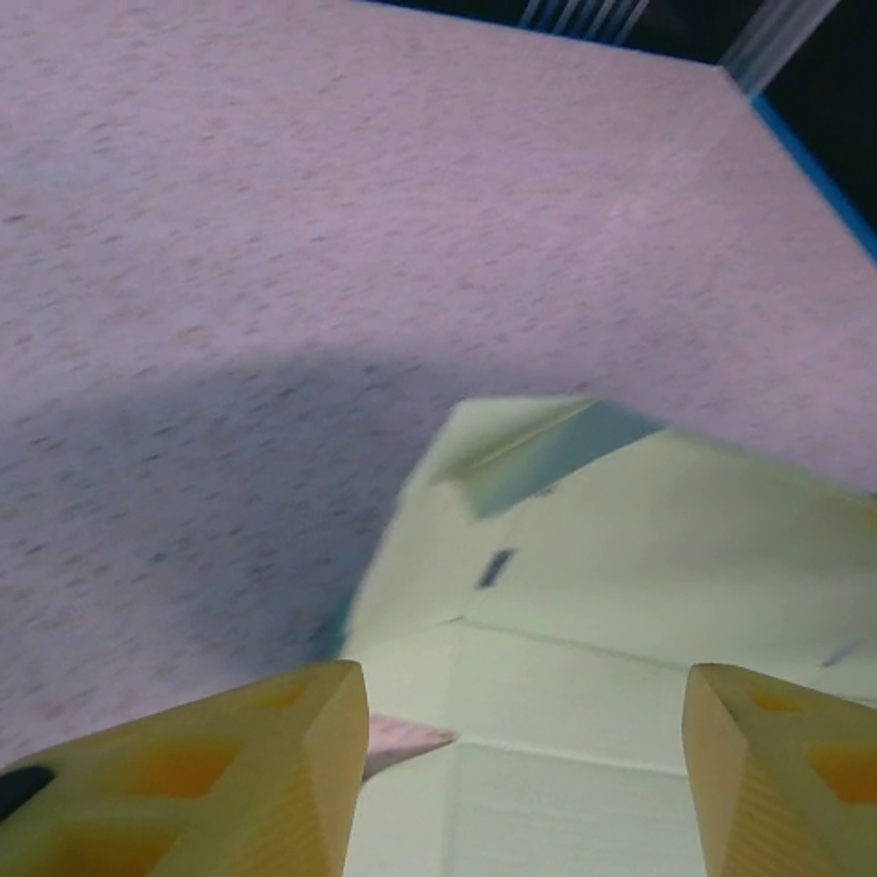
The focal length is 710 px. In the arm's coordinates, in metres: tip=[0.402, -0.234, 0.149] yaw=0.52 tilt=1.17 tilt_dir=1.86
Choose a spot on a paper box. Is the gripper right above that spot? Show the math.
Paper box: pixel (662, 549)
Spot straight below the gripper: (283, 829)
Gap right in the picture ≈ 0.091 m
Gap up in the picture ≈ 0.081 m
Picture right, in the arm's axes = (cos(yaw), sin(yaw)) = (cos(0.52), sin(0.52)) = (0.868, 0.497)
Picture up, in the arm's axes = (-sin(yaw), cos(yaw)) = (-0.497, 0.868)
Move = gap right × picture right + gap up × picture up = 0.091 × (0.868, 0.497) + 0.081 × (-0.497, 0.868) = (0.039, 0.116) m
Target = tip + move = (0.402, -0.234) + (0.039, 0.116) = (0.441, -0.118) m
Distance to move = √(0.039² + 0.116²) = 0.122 m
Lined up (within 0.02 m)? 0.122 ≥ 0.02, so no
